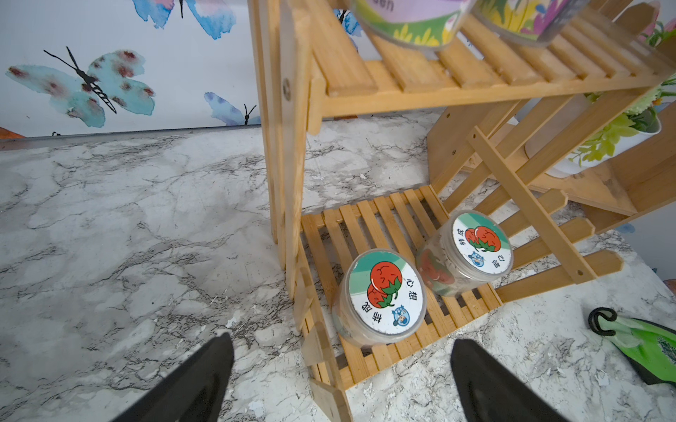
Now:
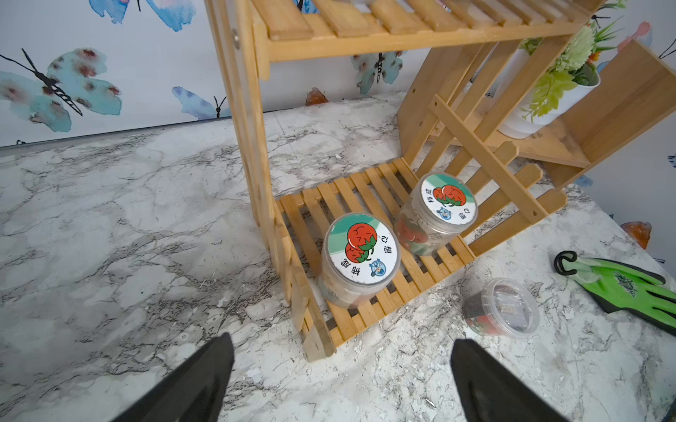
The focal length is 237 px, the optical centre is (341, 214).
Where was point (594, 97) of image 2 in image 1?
[649, 143]
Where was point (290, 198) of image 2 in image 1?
[310, 218]
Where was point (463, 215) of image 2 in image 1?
[496, 263]
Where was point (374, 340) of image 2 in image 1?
[385, 384]
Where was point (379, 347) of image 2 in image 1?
[390, 393]
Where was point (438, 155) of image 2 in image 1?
[471, 189]
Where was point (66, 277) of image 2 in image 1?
[81, 278]
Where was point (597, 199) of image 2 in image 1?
[639, 250]
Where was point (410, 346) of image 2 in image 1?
[424, 396]
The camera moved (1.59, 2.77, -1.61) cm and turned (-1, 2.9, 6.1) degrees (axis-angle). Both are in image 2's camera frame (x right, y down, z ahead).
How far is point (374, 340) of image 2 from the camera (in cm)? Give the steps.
Match in image 1: (385, 384)
Lens distortion: small, but non-square pixels can throw off triangulation
Depth ~ 30.7 cm
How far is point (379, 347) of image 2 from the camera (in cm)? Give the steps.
Match in image 1: (390, 393)
Lens distortion: small, but non-square pixels can throw off triangulation
Depth ~ 30.4 cm
